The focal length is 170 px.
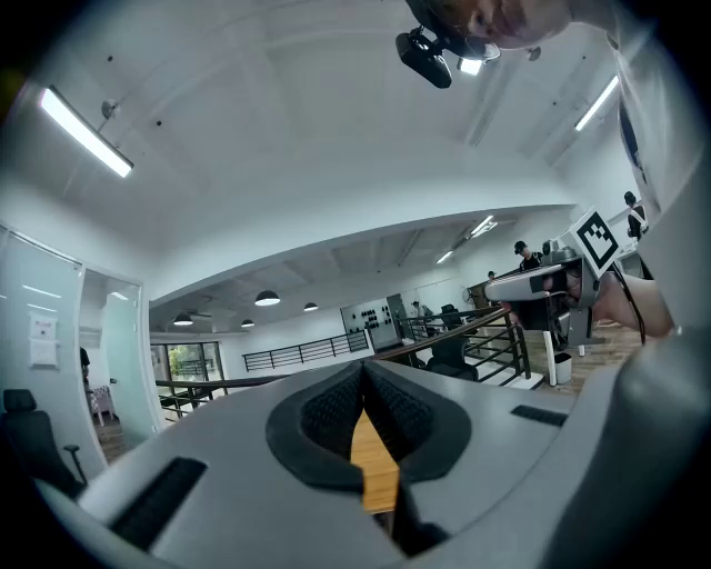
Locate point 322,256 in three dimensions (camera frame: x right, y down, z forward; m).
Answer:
(-1.092, -0.836, 5.164)

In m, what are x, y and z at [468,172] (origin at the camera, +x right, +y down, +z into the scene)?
(1.596, -1.590, 1.908)

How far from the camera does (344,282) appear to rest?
7.740 metres

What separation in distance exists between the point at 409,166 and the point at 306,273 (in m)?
5.030

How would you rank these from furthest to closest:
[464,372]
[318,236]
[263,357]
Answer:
1. [263,357]
2. [318,236]
3. [464,372]

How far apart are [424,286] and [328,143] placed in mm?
7178

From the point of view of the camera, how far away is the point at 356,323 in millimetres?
7586

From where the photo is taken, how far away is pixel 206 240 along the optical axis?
1778 millimetres

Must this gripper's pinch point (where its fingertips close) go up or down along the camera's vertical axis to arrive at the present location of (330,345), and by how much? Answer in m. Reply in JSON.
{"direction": "down", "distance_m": 2.739}

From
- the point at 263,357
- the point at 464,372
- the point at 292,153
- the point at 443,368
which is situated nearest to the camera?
the point at 464,372

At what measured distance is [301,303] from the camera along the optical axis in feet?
24.407

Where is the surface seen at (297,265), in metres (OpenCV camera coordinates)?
(-1.943, -0.571, 5.212)

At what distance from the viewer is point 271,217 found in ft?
5.937

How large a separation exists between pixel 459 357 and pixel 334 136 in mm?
2950

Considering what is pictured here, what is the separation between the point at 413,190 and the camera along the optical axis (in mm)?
1827

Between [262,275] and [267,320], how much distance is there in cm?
333.9

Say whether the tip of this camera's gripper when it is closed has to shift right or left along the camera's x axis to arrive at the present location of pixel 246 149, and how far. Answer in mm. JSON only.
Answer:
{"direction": "left", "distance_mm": 1519}

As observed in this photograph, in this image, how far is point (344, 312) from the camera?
7691 millimetres

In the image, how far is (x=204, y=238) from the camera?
5.859 feet

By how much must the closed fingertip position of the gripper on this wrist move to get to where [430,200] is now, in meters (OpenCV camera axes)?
(0.861, -1.035, 1.686)

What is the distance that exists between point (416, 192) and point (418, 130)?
145.4cm

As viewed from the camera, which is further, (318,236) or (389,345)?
(389,345)

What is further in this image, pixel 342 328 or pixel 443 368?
pixel 342 328

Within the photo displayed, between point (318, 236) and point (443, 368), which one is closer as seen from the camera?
point (443, 368)

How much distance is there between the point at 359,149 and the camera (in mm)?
1999

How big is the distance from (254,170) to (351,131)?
5.046ft

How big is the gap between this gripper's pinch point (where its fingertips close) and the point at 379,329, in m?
7.821
